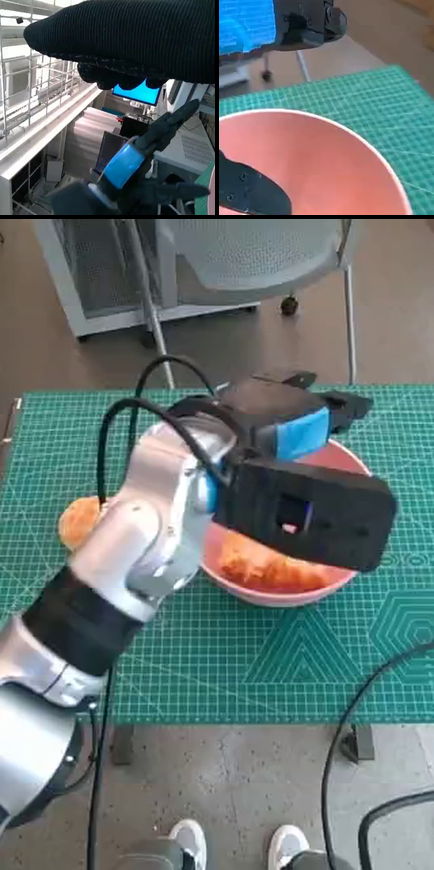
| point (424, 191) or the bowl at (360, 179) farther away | Point (424, 191). |
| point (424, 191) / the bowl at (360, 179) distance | 10.6 cm. |
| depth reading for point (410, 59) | 182.7 cm. |
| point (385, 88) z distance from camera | 46.4 cm. |
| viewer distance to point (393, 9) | 233.3 cm. |
